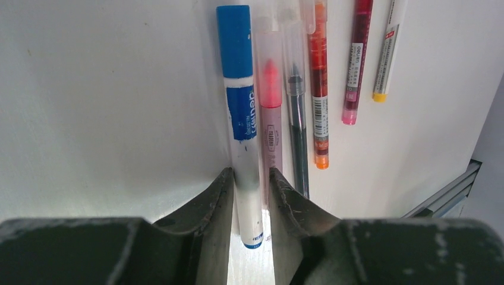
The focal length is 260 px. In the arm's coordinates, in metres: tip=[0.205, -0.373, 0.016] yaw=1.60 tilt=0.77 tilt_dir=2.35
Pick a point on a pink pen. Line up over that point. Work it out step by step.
Pink pen: at (268, 40)
Where the gripper would land: (250, 173)
Error right in the image ≈ 0.018 m
Error up in the image ≈ 0.073 m
Image right, in the arm's axes = (cos(yaw), sin(yaw)) = (cos(1.60), sin(1.60)) = (-0.029, 1.000)
Image up, in the arm's axes = (-sin(yaw), cos(yaw)) = (-1.000, -0.029)
Move = error right × image right + error up × image up = 0.018 × (-0.029, 1.000) + 0.073 × (-1.000, -0.029) = (-0.074, 0.016) m
New position = tip + move = (0.205, -0.373) + (-0.074, 0.016) = (0.131, -0.357) m
Distance to move = √((-0.074)² + 0.016²) = 0.076 m
Lined up before the move (within 0.02 m)? 0.076 ≥ 0.02, so no
